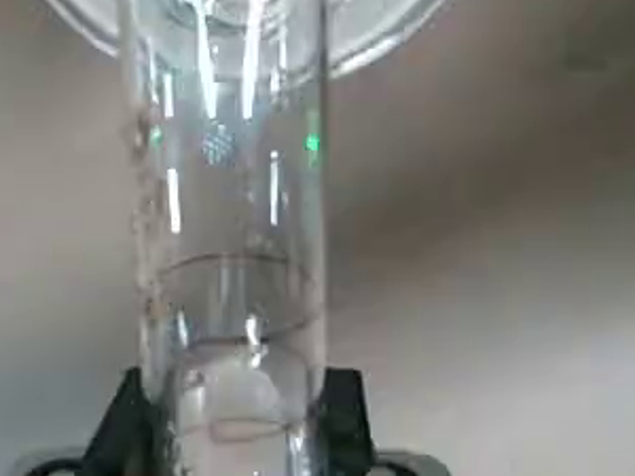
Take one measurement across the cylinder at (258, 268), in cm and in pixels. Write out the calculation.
True size: about 3.0 cm
Endpoints: (138, 268), (324, 268)
Size in the image = 324 - 138 = 186 px
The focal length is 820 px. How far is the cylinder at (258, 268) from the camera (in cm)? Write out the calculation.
Depth = focal length * true size / size in the image = 820 * 3.0 / 186 = 13.2 cm
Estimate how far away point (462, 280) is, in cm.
42.5
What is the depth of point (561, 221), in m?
0.423
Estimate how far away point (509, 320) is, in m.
0.431
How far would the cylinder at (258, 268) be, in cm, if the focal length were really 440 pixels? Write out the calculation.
Depth = focal length * true size / size in the image = 440 * 3.0 / 186 = 7.1 cm
